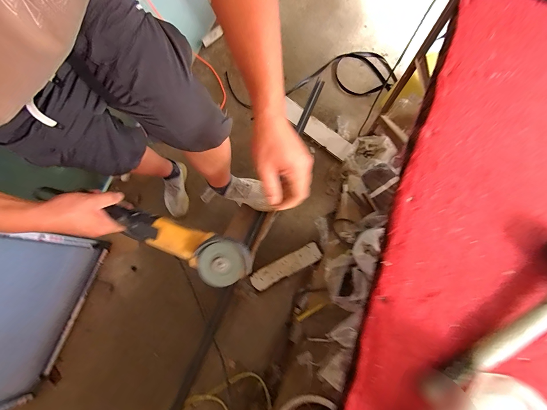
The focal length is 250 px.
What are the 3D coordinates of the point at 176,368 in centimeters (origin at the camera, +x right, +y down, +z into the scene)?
(-42.8, 72.0, 108.2)

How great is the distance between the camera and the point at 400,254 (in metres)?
0.36

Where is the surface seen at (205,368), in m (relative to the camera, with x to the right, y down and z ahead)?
(-0.290, 0.703, 1.052)

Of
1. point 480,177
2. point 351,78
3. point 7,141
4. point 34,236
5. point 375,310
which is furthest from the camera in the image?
point 351,78

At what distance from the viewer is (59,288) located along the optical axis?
1.21m

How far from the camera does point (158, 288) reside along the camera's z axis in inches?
47.19

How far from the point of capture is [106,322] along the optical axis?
3.833ft

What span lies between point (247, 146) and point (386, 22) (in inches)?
58.74

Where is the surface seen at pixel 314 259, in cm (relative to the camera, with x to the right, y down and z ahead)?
(19.0, 25.4, 114.5)

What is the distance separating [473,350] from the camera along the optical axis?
0.31m

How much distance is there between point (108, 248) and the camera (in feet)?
3.92

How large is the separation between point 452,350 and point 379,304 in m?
0.10

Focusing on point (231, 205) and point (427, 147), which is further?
point (231, 205)

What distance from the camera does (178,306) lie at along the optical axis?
1.17 meters

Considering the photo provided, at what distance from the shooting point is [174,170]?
113.7 centimetres

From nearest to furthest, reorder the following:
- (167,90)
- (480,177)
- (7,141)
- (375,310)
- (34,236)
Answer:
(375,310) → (480,177) → (167,90) → (7,141) → (34,236)

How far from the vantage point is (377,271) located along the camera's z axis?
0.36 m

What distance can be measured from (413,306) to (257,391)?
97.9 cm

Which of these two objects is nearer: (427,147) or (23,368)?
(427,147)

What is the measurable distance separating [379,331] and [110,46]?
2.011ft

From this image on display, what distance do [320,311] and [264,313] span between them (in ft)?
1.11

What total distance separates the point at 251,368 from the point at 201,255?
2.844 feet

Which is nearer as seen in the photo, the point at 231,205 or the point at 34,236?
the point at 34,236
